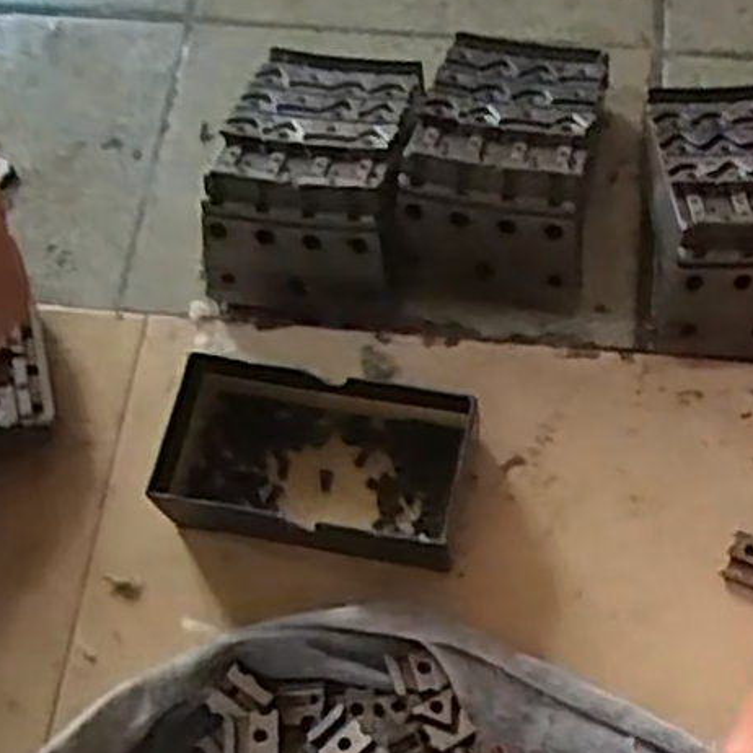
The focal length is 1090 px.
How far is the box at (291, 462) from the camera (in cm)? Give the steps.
Endpoints: (163, 433), (460, 482)
Actual size ≈ 13.2 cm
Size in the image = sqrt((460 - 163)^2 + (482 - 433)^2) = 301 px
Distance = focal length * actual size / size in the image = 1090 * 13.2 / 301 = 47.8 cm
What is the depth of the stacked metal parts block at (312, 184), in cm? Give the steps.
Endpoints: (312, 54), (312, 317)
Actual size ≈ 12.5 cm
Size in the image = 317 - 54 = 263 px
Distance = focal length * actual size / size in the image = 1090 * 12.5 / 263 = 51.8 cm
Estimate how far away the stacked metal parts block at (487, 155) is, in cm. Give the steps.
Endpoints: (515, 40), (482, 295)
Actual size ≈ 12.3 cm
Size in the image = sqrt((515 - 482)^2 + (295 - 40)^2) = 257 px
Distance = focal length * actual size / size in the image = 1090 * 12.3 / 257 = 52.2 cm
